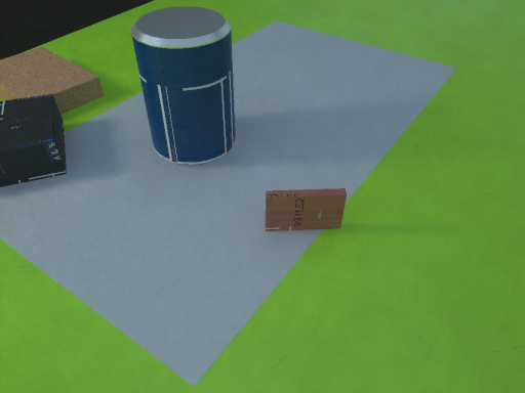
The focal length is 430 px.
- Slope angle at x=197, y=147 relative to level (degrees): 90
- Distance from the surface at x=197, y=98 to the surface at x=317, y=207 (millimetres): 122
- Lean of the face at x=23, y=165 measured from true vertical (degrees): 0
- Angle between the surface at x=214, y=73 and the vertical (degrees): 0
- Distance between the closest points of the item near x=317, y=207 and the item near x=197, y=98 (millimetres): 85
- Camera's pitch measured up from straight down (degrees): 48
